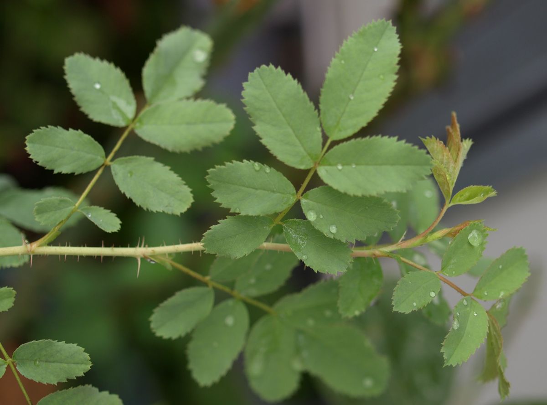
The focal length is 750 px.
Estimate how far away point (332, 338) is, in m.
0.164
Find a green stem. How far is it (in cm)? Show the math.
Position in the image: (87, 189)
Opposite edges: (33, 251), (147, 106)
Span in the image = √((147 − 33)² + (251 − 106)²) = 184 px
Actual span ≈ 3.3 cm
Depth = focal length × actual span ÷ span in the image = 750 × 3.3 ÷ 184 = 13.5 cm
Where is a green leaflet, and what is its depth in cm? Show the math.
Position in the image: (360, 79)
Opposite edges: (331, 137), (387, 22)
Span in the image = √((387 − 331)² + (137 − 22)²) = 128 px
Actual span ≈ 2.3 cm
Depth = focal length × actual span ÷ span in the image = 750 × 2.3 ÷ 128 = 13.5 cm
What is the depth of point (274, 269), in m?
0.157
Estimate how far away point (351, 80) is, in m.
0.133
